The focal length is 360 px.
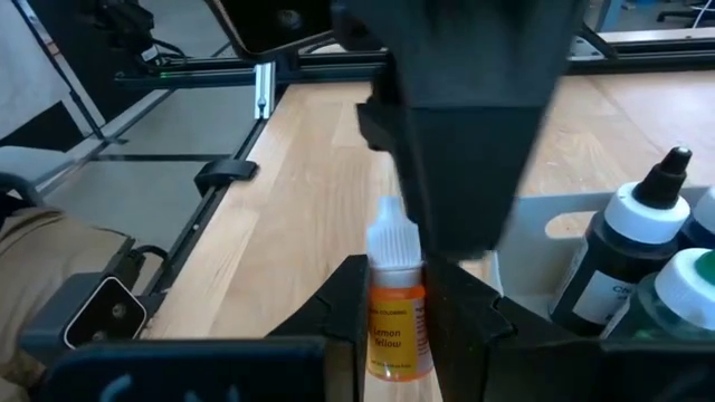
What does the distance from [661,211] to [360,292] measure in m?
0.149

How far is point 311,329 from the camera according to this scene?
61 mm

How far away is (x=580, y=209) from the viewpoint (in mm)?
195

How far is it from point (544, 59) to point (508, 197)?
30 mm

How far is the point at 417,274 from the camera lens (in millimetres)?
100

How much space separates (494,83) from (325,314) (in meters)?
0.060

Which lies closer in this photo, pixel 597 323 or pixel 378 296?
pixel 378 296

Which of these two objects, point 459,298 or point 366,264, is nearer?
point 459,298

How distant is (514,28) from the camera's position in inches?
3.06

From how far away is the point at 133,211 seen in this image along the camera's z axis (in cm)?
165.5

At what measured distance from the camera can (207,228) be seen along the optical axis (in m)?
0.312

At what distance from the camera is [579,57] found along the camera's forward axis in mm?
488

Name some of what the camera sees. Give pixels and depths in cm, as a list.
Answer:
- white cap (390,251): 10.1 cm

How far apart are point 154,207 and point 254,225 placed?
1614 millimetres

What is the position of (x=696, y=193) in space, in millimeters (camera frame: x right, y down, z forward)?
(172, -4, 182)

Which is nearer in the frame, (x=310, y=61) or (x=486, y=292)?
(x=486, y=292)

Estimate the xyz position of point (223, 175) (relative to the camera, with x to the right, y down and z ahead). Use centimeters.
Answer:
(-13.7, -2.7, 36.2)

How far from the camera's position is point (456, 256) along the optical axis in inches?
3.21
